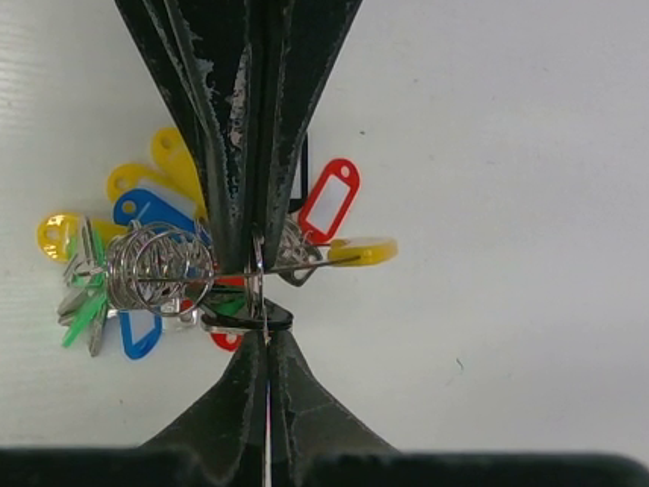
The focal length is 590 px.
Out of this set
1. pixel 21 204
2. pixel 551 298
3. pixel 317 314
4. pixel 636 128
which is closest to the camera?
pixel 21 204

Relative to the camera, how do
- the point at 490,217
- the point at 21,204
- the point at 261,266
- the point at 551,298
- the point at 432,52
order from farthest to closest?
the point at 551,298 > the point at 490,217 > the point at 432,52 > the point at 21,204 > the point at 261,266

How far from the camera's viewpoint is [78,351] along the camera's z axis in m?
0.254

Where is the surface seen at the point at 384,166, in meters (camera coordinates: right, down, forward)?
(0.032, -0.042, 0.329)

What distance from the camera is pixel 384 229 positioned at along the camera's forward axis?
32.9cm

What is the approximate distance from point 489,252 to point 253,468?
0.317 metres

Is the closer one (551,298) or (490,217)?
(490,217)

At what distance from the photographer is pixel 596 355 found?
1.354 ft

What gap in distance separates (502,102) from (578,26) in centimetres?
8.2

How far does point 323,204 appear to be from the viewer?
0.311 meters

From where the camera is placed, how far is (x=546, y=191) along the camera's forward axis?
38.7 cm

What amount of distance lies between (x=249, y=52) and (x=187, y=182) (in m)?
0.174

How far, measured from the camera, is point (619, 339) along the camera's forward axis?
0.424m

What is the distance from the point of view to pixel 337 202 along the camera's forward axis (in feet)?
1.034

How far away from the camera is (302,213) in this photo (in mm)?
305

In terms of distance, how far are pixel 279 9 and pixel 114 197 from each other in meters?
0.177

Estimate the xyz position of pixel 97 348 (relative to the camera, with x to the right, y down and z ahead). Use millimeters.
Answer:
(-101, 47, 256)

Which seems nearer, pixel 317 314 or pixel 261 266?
pixel 261 266

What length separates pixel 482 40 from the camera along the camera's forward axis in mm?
360

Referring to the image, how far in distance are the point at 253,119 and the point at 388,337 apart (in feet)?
0.763

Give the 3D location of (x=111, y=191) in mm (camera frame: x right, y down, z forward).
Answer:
(-95, -23, 258)

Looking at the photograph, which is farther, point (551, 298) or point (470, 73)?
point (551, 298)

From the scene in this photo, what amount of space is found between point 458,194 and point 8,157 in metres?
0.239
